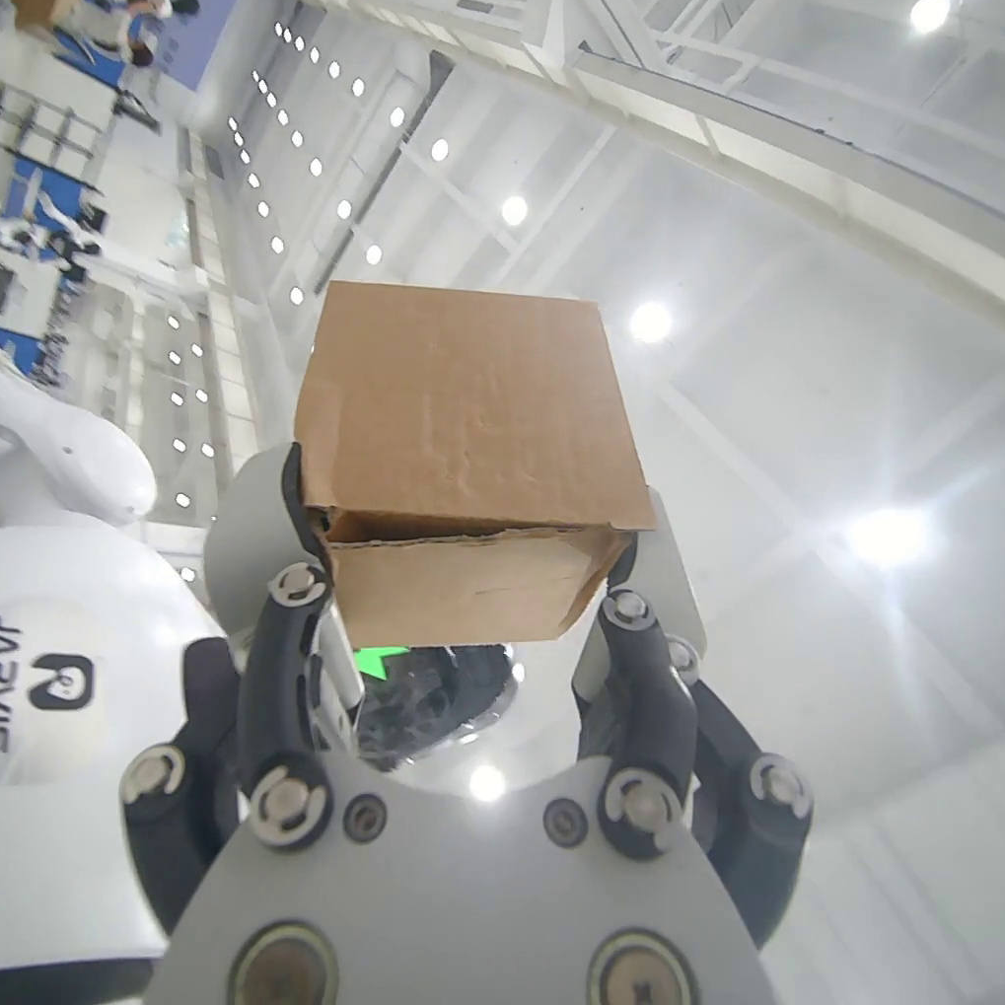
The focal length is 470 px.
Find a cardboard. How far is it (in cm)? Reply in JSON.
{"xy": [476, 485], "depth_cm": 10.3}
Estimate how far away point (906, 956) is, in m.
4.049
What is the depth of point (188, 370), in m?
7.233
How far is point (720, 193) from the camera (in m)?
5.832
